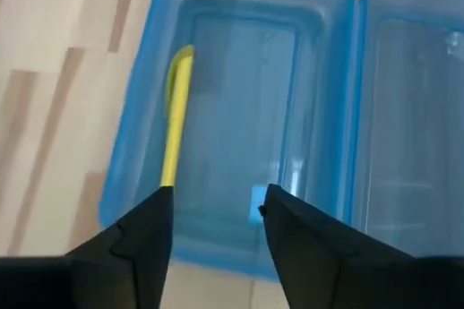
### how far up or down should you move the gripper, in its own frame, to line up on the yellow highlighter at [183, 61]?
Up by 4.0 centimeters.

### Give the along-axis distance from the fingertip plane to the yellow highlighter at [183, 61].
About 14.0 centimeters.

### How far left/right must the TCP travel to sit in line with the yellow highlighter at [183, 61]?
Left by 1.7 centimeters.

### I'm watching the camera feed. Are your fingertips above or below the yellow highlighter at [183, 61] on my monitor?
Below.

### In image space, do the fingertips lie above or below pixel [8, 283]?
Above.

